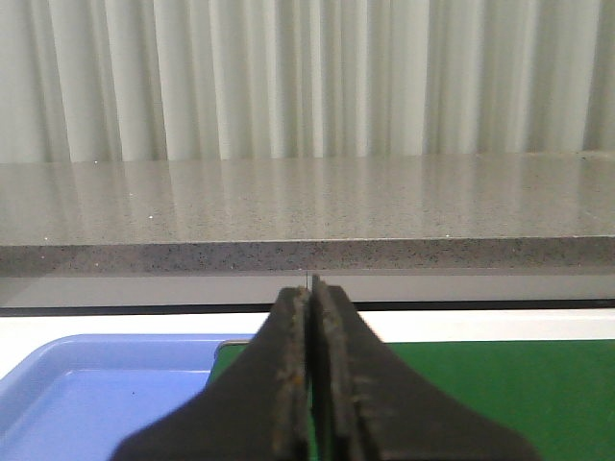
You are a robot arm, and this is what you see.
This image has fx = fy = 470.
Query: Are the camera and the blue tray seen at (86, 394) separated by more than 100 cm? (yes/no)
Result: no
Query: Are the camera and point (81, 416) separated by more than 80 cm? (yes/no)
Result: no
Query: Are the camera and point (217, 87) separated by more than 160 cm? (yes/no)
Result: no
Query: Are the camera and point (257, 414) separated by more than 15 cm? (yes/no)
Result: no
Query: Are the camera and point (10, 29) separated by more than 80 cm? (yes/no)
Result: yes
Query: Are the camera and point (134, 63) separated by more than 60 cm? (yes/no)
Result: yes
